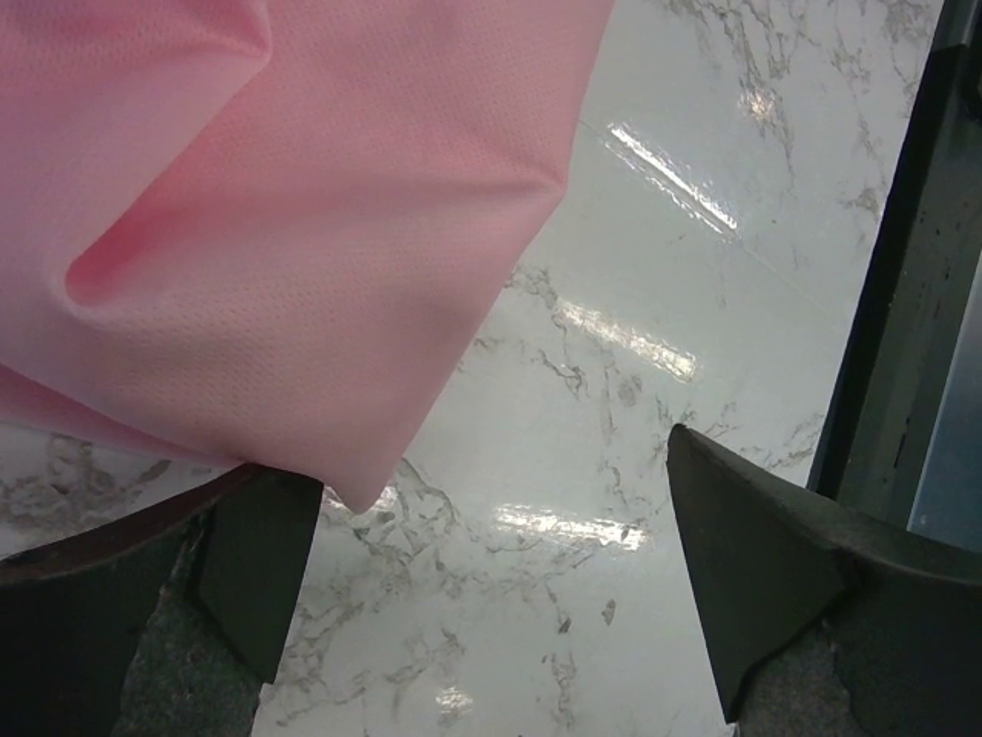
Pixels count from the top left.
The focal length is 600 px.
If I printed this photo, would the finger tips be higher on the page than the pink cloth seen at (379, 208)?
no
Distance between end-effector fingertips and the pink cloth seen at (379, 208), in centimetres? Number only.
6.2
